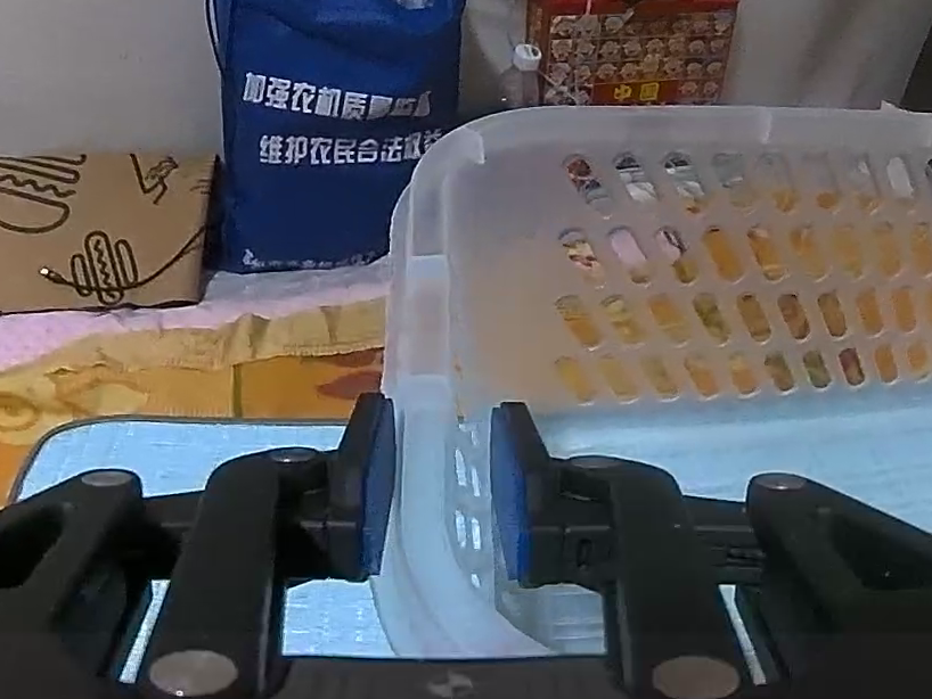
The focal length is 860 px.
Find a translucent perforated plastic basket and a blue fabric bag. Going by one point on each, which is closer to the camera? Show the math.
Translucent perforated plastic basket: pixel (842, 287), depth ≈ 28.5 cm
Blue fabric bag: pixel (335, 93), depth ≈ 80.8 cm
Comparison: 28.5 < 80.8
Closer to the camera: translucent perforated plastic basket
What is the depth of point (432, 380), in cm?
17.5
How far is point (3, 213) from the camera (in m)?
0.85
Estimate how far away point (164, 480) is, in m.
0.30
